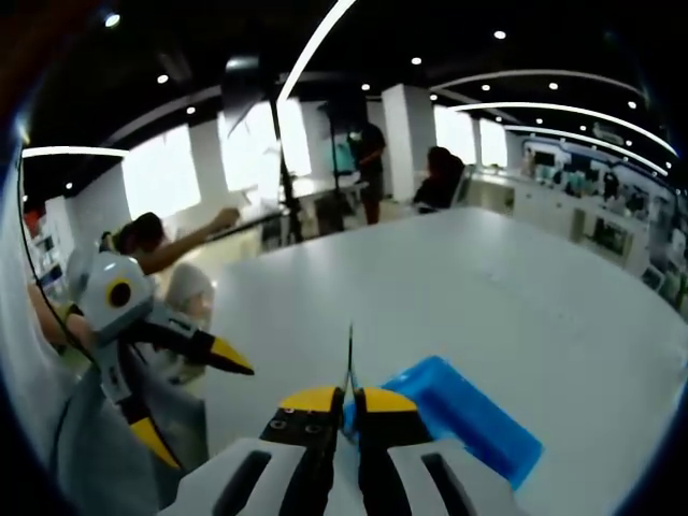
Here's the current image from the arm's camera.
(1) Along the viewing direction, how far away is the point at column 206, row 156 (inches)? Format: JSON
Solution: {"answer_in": 115.7}
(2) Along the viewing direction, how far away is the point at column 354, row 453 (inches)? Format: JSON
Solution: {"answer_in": 7.3}
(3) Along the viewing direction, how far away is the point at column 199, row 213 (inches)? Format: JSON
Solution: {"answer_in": 129.8}
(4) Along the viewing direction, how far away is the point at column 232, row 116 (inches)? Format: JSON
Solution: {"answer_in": 25.7}
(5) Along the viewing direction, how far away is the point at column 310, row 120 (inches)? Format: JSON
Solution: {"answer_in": 127.9}
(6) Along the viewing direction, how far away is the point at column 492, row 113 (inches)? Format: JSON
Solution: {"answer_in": 138.2}
